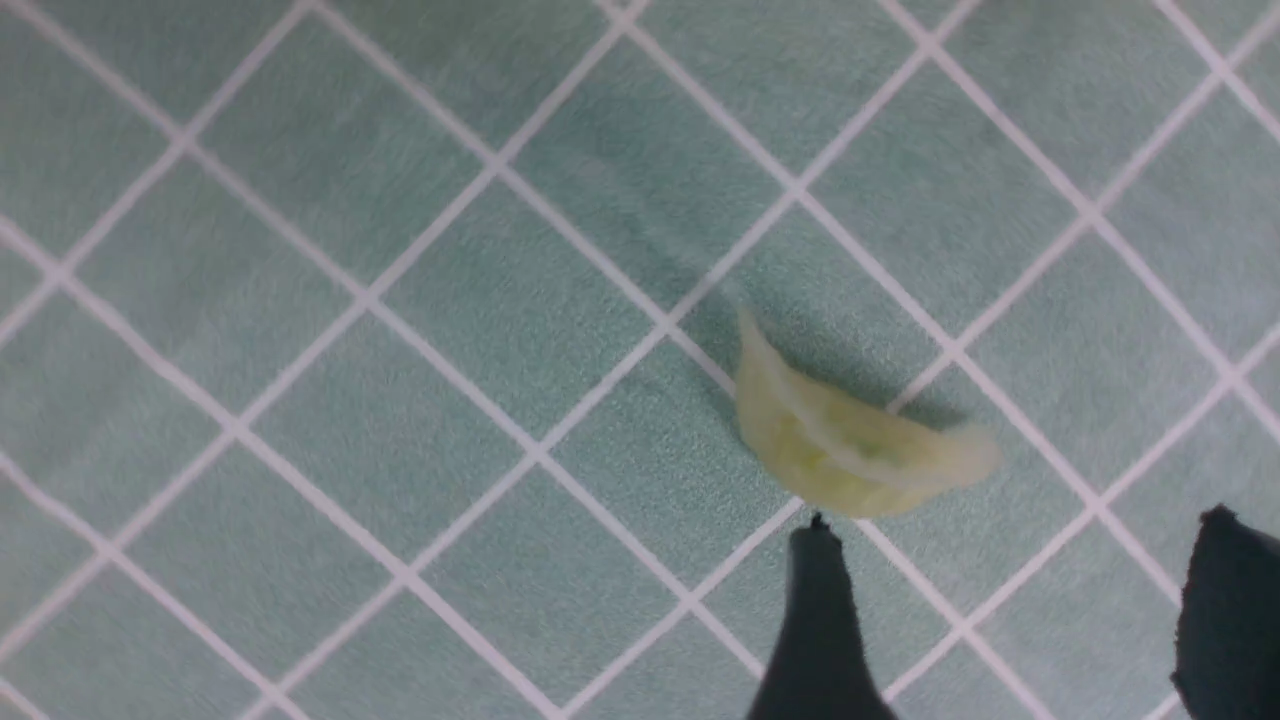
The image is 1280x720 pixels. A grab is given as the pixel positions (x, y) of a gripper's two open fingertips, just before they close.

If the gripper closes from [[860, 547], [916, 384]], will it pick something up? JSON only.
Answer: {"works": true}

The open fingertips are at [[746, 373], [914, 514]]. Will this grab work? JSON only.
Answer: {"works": false, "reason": "slips"}

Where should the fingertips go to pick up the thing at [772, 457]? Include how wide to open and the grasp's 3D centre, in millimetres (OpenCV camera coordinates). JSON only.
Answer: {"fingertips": [[771, 539], [893, 349]], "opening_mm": 48, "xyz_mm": [36, 14, 191]}

